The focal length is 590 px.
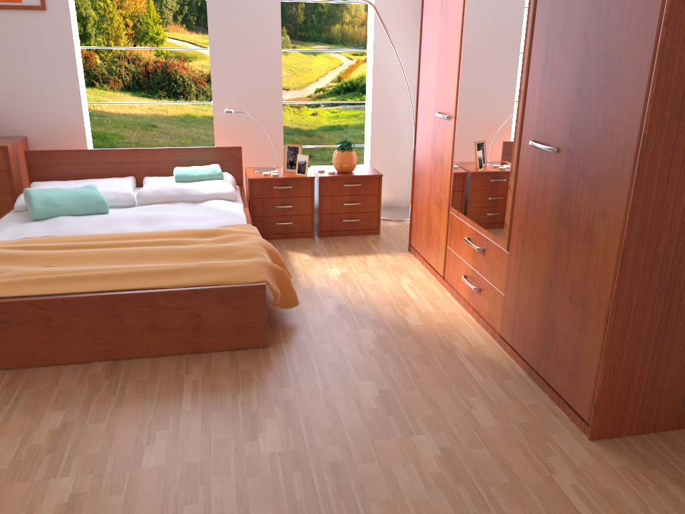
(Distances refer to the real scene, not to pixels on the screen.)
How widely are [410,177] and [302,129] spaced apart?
6.80 feet

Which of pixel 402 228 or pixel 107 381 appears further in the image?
pixel 402 228

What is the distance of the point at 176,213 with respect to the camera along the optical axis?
3.51m

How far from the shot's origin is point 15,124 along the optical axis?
4.10m

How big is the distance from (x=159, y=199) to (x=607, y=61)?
267cm

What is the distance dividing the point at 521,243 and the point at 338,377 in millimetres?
908

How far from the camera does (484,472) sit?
6.04 ft

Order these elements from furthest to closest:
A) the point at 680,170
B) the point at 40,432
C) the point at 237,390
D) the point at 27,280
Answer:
the point at 27,280 → the point at 237,390 → the point at 40,432 → the point at 680,170

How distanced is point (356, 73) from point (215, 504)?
530 cm

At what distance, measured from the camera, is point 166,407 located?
84.5 inches

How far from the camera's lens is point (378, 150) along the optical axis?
4682 millimetres

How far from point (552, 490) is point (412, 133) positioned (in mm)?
3374

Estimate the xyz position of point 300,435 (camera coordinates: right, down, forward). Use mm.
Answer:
(-144, 602, 2005)

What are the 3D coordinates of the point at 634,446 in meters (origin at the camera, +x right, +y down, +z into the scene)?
(0.97, 0.63, 1.97)

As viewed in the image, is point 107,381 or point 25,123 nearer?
point 107,381

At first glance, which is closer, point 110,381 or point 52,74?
point 110,381

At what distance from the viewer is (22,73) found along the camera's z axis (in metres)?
4.01

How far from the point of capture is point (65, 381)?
231 centimetres

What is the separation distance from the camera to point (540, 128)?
220 centimetres

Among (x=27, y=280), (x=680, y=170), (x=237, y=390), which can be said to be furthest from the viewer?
(x=27, y=280)

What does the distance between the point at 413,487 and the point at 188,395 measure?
0.92 meters

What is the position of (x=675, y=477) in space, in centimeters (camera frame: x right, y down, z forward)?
(103, 68, 183)

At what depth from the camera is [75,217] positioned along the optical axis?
3306 mm
